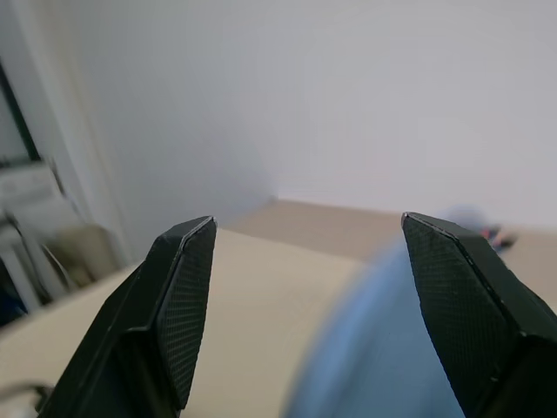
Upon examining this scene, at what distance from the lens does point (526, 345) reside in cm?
5.6

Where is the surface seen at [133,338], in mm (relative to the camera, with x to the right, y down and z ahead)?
(-23, 22, 57)

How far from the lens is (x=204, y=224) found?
9.1cm

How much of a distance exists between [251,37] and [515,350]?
80.0 cm

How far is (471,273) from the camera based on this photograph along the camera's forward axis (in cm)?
6.8

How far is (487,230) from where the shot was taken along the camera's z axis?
56.1cm

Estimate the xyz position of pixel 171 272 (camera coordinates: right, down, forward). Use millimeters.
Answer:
(-20, 12, 67)

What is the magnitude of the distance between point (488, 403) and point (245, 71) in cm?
80.1

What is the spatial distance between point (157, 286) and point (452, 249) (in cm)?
6.1

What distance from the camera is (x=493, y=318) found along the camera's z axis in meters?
0.061

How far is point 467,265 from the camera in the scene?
6.9 cm

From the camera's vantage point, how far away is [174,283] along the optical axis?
0.066 m

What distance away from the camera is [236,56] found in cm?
77.6

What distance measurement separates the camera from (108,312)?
61 mm

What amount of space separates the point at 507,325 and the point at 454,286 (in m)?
0.015

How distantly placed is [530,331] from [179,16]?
934 mm

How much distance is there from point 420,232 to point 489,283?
29mm

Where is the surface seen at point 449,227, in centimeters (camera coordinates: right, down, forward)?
(4.2, 0.5, 8.2)
